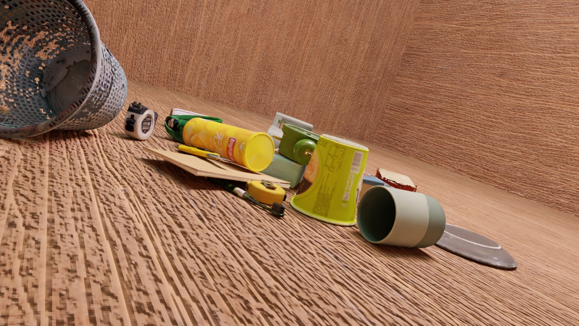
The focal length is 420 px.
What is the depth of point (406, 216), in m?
0.577
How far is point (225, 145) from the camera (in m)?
0.773
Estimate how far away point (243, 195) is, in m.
0.618
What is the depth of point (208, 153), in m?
0.747
